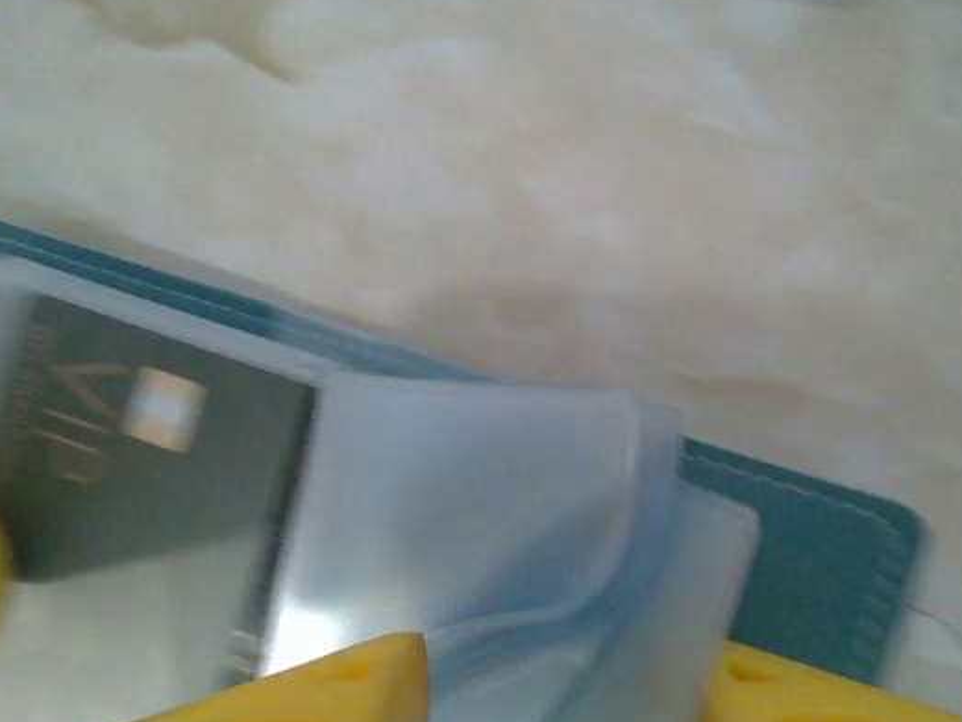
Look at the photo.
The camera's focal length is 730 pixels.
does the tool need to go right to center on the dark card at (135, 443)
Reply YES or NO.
NO
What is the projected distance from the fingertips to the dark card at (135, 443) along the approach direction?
2.9 centimeters
